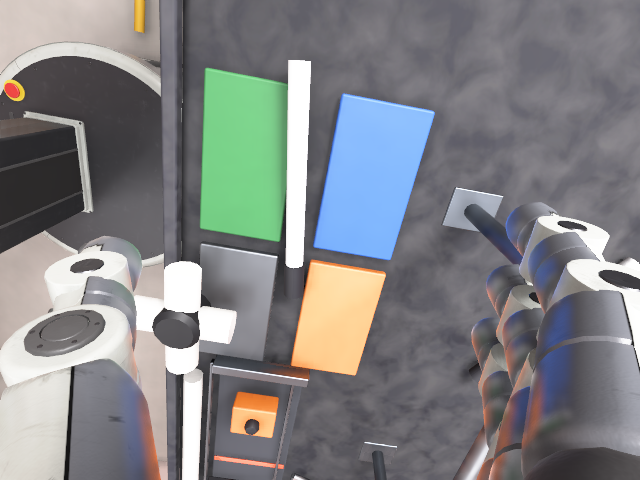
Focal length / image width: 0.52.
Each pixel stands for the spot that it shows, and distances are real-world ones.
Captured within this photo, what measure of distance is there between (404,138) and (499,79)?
4.31 inches

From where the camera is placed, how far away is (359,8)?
1.071 ft

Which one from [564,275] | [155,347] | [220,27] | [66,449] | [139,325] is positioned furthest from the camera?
[155,347]

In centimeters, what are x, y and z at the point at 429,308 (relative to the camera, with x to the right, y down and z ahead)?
(15.1, 9.4, 47.0)

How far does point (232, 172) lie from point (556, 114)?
355 millimetres

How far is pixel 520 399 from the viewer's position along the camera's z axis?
9.1 cm

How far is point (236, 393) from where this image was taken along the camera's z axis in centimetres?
54.0

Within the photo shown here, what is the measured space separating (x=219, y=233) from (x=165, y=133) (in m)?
0.130

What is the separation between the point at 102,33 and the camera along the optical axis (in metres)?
0.995

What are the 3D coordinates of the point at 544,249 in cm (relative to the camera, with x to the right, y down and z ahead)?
(7.2, 0.3, 11.0)

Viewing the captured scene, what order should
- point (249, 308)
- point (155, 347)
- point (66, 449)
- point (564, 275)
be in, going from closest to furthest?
point (66, 449)
point (564, 275)
point (249, 308)
point (155, 347)

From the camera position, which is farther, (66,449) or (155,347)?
(155,347)

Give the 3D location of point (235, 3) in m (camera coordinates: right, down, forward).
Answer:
(-0.081, -0.227, 0.327)

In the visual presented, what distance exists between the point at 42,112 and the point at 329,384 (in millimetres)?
936

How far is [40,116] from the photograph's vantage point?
0.839 meters

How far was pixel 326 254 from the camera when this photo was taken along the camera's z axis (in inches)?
17.26

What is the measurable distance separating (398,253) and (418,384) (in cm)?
23.4

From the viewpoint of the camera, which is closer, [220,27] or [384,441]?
[220,27]

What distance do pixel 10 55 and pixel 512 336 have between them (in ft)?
4.826

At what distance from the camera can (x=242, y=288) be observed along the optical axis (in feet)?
1.482

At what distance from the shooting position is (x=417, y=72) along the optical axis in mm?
348

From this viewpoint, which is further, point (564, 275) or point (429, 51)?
point (429, 51)

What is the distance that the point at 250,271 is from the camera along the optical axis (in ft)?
1.445
